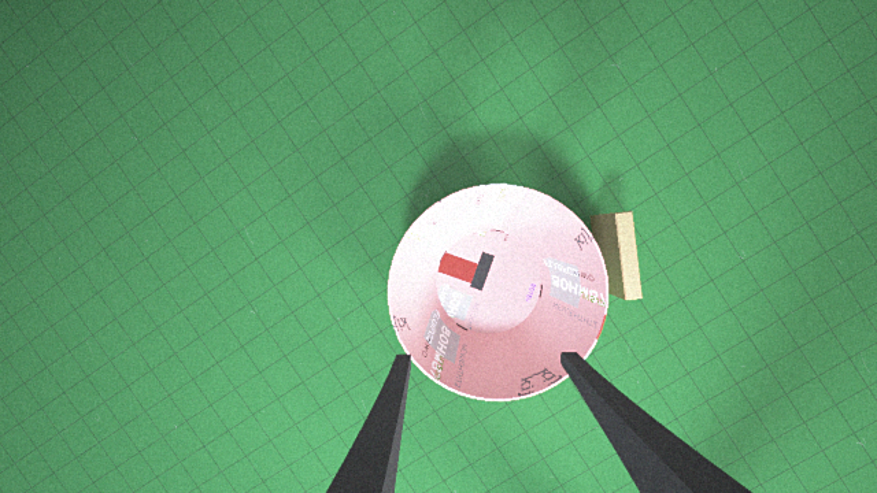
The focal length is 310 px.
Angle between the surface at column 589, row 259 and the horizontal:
63 deg
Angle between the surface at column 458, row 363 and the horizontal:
59 deg
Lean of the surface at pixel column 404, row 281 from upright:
30 deg
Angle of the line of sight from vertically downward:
4 deg
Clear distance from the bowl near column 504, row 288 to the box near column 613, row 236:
2.4 cm
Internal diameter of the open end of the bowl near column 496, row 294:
15.7 cm
